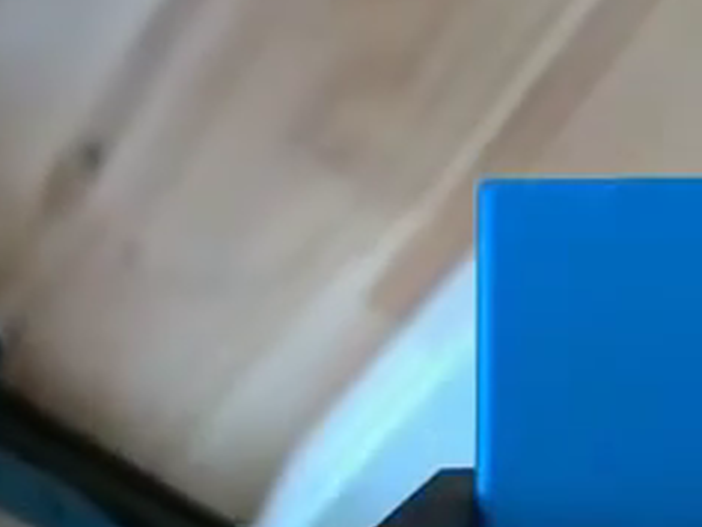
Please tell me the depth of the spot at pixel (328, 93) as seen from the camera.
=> Around 10 in.
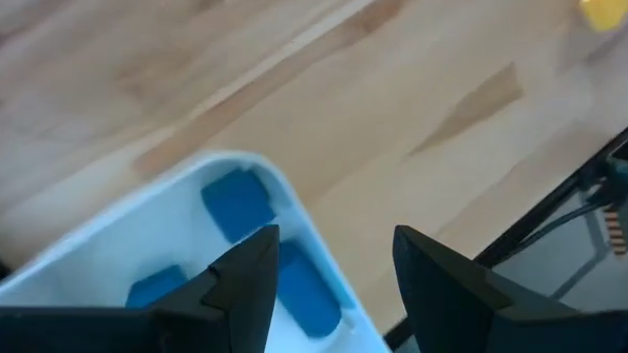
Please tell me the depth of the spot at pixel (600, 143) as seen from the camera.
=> Around 13 in.
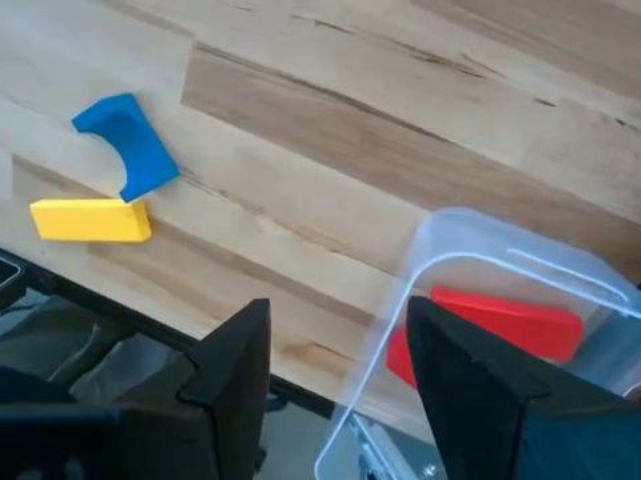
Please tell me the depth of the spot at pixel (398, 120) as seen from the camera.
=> Around 10 in.
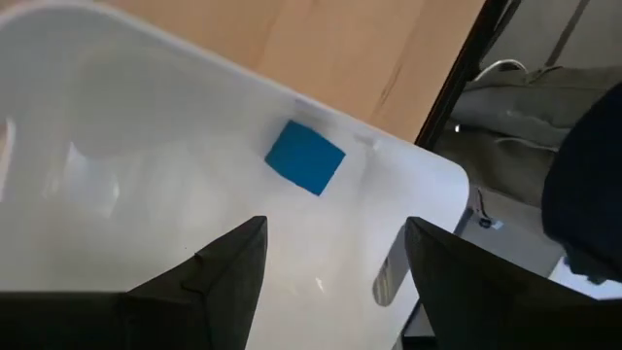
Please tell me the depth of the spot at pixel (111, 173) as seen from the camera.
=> Around 6 in.
